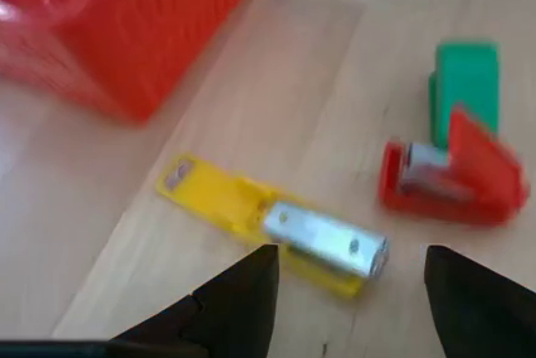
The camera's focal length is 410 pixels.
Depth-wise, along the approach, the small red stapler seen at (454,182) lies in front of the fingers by 0.5 cm.
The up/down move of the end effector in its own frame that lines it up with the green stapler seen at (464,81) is 4.5 cm up.
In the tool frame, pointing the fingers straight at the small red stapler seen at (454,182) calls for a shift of 2.7 cm right and 2.1 cm up.
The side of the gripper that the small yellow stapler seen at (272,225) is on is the left.
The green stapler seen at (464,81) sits 6.6 cm from the gripper's fingertips.
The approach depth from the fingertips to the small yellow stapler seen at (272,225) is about 1.3 cm.
